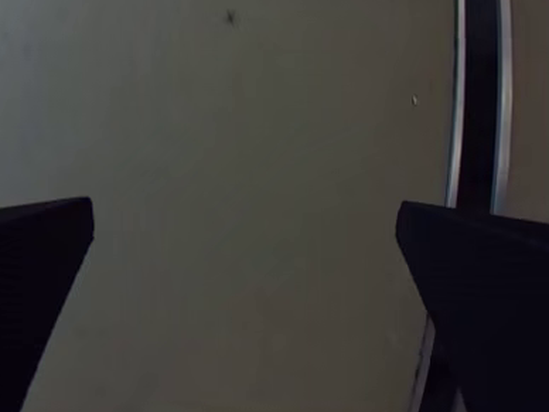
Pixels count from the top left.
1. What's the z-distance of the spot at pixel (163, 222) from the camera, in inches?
around 25.7 in
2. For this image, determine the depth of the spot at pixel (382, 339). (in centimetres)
around 69.7 cm
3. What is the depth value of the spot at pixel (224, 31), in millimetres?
around 675 mm
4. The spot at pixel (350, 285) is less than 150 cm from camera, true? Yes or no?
yes
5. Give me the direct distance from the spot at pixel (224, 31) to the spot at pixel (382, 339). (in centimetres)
around 51.2 cm
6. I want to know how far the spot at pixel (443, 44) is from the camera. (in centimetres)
around 73.3 cm
